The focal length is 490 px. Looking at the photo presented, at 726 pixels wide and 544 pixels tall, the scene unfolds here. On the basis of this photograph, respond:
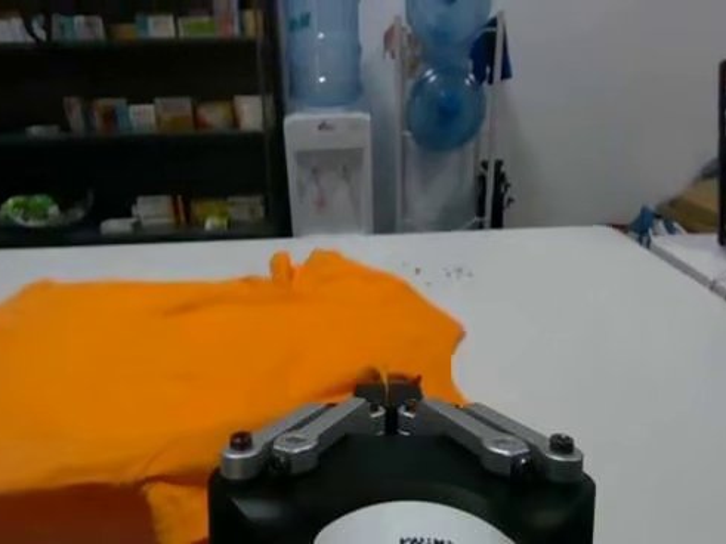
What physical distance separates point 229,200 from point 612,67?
5.245 ft

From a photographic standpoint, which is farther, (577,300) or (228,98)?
(228,98)

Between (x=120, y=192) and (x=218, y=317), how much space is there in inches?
70.55

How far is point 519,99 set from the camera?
1.949m

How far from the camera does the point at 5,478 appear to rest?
1.031 ft

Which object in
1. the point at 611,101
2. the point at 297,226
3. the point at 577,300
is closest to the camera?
the point at 577,300

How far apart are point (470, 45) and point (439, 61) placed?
11.5cm

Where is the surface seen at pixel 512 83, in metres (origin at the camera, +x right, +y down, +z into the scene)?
(0.586, -0.739, 1.925)

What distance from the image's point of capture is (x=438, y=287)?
0.606m

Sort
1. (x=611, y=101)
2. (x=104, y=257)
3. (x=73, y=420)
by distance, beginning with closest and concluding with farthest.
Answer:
(x=73, y=420) → (x=104, y=257) → (x=611, y=101)

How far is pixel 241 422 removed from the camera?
379 mm

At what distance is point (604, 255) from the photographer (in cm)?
68.1

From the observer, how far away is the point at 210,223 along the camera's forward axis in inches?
74.04

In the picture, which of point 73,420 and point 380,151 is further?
point 380,151

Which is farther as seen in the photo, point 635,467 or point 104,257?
point 104,257

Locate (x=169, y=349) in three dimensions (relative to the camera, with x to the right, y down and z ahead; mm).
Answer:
(-195, 78, 489)

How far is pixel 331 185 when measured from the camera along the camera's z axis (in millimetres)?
1726

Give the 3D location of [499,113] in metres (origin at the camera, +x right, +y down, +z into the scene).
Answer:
(0.546, -0.637, 1.969)

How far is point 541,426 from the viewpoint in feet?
1.220

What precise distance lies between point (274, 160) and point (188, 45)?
0.504 m

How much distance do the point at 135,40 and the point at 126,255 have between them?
1.284 metres

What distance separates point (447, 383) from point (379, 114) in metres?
1.708

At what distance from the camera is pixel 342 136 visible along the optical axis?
164.1 centimetres
